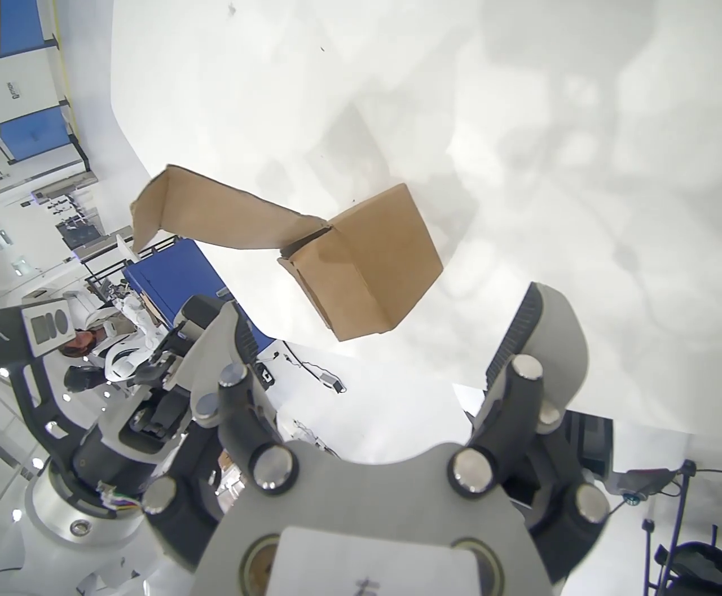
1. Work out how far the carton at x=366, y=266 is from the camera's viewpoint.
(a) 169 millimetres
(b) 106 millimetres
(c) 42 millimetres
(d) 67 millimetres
a
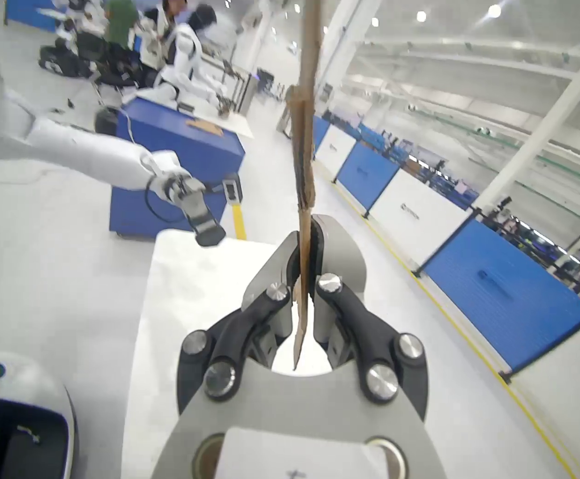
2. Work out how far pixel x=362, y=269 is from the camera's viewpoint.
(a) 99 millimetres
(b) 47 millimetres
a
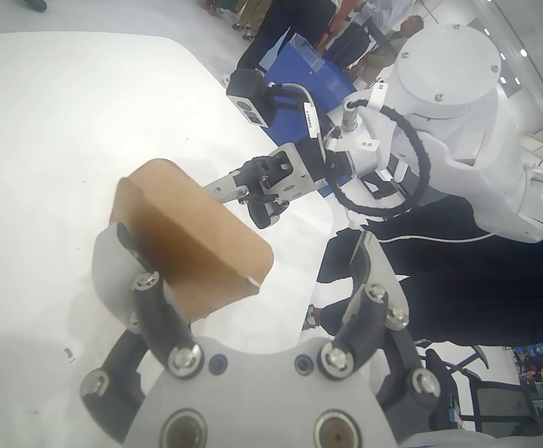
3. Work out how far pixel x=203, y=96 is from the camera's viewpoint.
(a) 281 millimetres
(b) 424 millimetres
b
